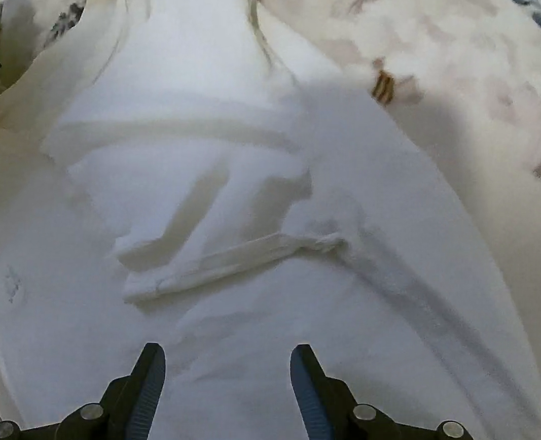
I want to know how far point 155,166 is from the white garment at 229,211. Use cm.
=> 5.1 centimetres
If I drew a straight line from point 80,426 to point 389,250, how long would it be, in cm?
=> About 11.7 centimetres apart.
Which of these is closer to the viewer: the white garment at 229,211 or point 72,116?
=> The white garment at 229,211 is in front.
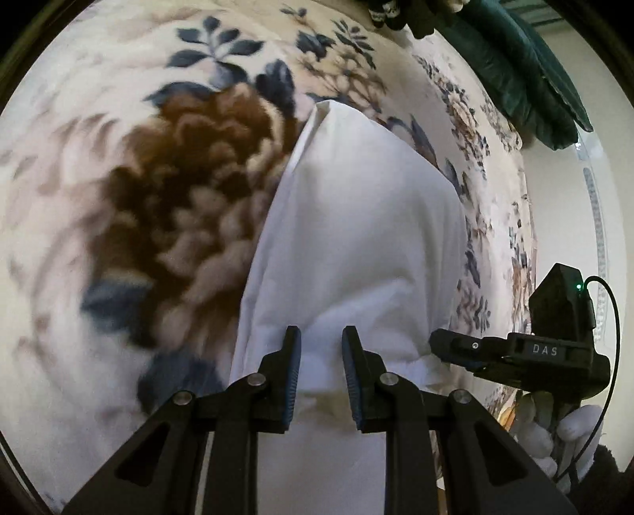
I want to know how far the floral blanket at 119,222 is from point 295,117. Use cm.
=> 11.7 centimetres
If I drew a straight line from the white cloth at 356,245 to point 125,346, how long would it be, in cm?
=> About 13.3 centimetres apart.
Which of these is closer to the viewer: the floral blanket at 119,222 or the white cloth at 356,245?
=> The floral blanket is in front.
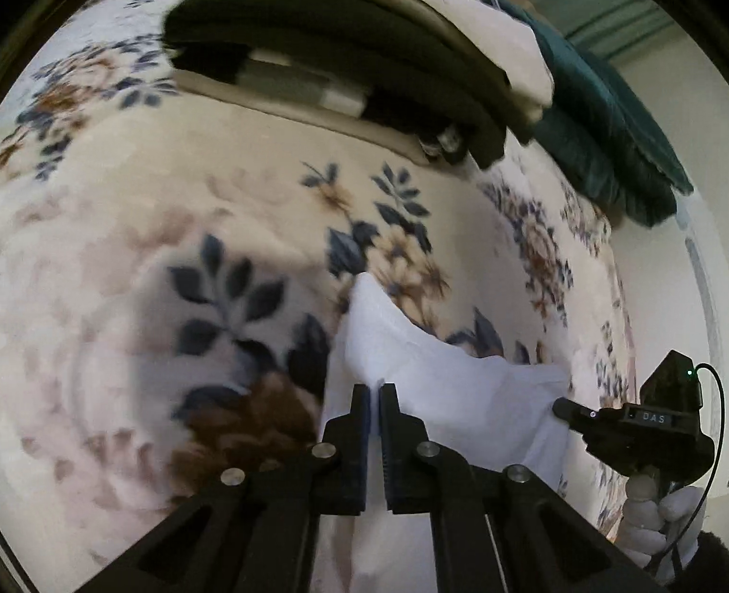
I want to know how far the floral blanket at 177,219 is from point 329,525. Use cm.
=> 19.8 centimetres
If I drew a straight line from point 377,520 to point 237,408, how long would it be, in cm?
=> About 10.4 centimetres apart.
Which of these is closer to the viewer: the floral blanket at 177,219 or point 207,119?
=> The floral blanket at 177,219 is in front.
